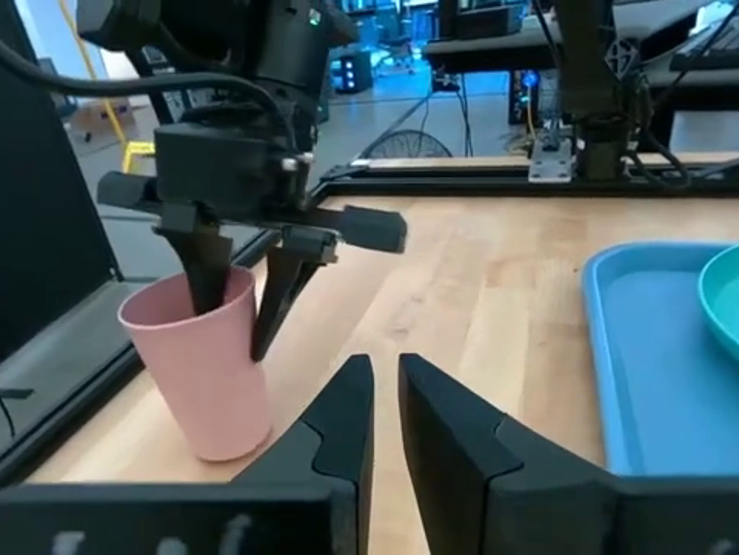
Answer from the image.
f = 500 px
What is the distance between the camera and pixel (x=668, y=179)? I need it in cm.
~59.3 centimeters
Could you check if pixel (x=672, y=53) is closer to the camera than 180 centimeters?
Yes
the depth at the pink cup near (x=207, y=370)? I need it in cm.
~26.9 centimeters
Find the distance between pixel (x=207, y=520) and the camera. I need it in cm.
~3.5 centimeters
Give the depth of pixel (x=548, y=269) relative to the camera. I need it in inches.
~19.2 inches
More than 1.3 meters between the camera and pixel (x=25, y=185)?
Yes
